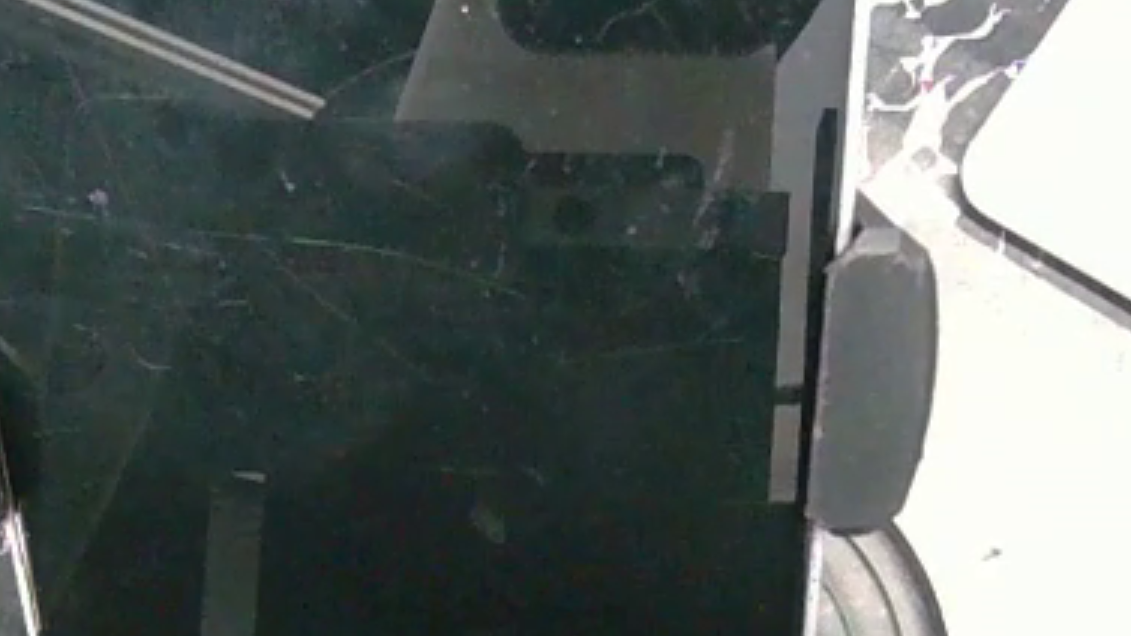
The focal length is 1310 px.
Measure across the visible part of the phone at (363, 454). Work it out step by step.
Actual size ≈ 6.4 cm
Edge pixels: (4, 454), (799, 454)
Size in the image = 799 - 4 = 795 px
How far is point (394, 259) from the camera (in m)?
0.099
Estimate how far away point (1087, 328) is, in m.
0.283
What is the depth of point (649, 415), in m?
0.103
